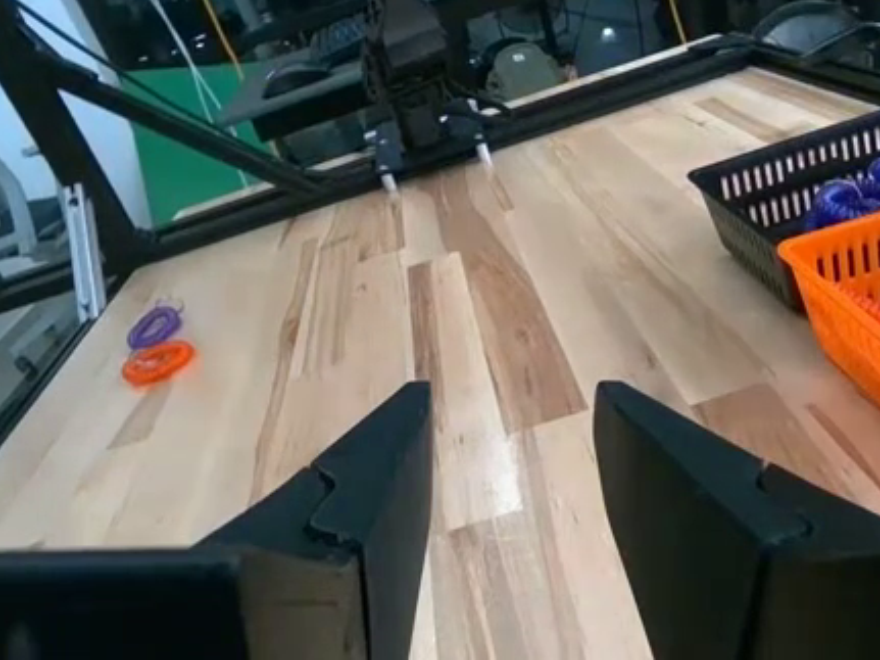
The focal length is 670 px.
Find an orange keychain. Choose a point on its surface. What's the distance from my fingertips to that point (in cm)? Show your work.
Where the fingertips would meet: at (525, 409), depth ≈ 10.9 cm
Orange keychain: at (156, 362), depth ≈ 50.8 cm
Ahead = object depth − fingertip depth = 50.8 − 10.9 = 39.9 cm
Right of the fingertips ≈ -24.5 cm
Down from the fingertips ≈ 3.3 cm
Total distance = √(ahead² + right² + down²) = √(39.9² + (-24.5)² + 3.3²) = 46.9 cm
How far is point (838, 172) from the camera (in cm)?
40.3
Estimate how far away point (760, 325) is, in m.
0.347
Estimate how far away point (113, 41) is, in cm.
344.9
